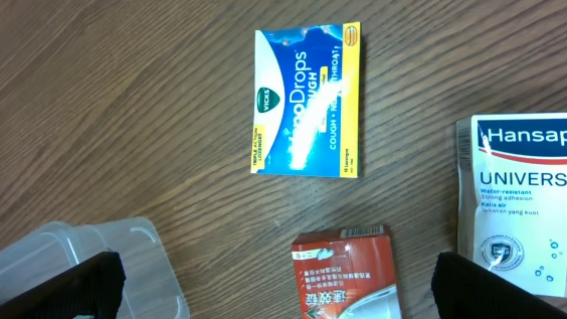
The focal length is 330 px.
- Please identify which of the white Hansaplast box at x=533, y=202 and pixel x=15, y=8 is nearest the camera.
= white Hansaplast box at x=533, y=202
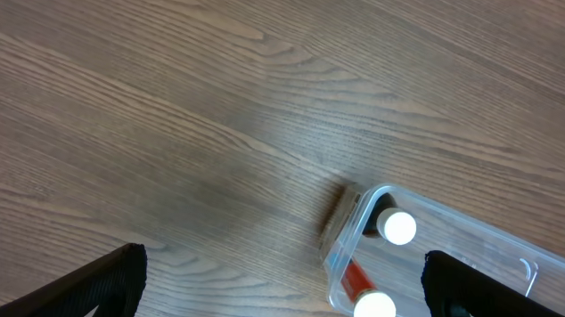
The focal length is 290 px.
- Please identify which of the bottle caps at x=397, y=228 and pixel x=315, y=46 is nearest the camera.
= bottle caps at x=397, y=228
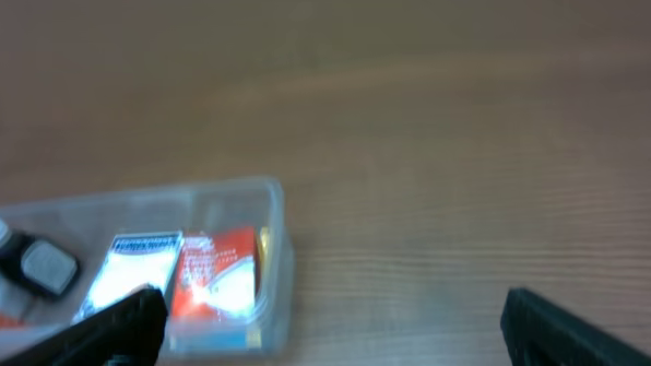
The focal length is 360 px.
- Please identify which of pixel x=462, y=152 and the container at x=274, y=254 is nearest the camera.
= container at x=274, y=254
